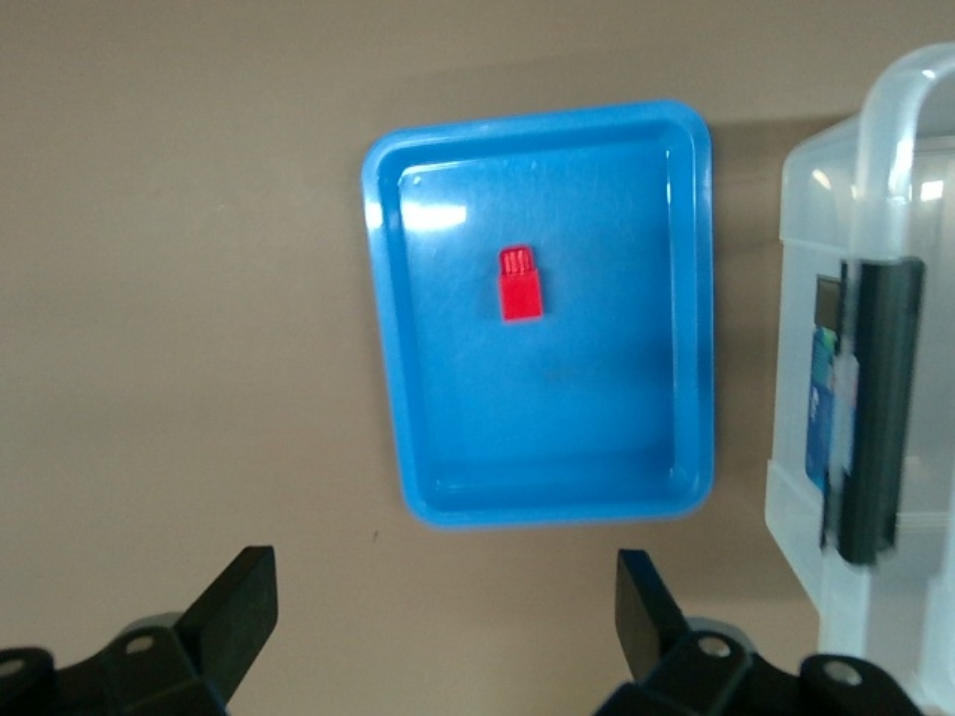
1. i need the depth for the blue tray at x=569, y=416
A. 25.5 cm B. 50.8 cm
B. 50.8 cm
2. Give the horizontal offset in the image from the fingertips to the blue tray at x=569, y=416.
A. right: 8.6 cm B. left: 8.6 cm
A. right: 8.6 cm
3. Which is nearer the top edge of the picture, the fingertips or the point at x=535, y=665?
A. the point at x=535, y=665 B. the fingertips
B. the fingertips
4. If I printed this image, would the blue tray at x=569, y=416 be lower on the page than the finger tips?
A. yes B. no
B. no
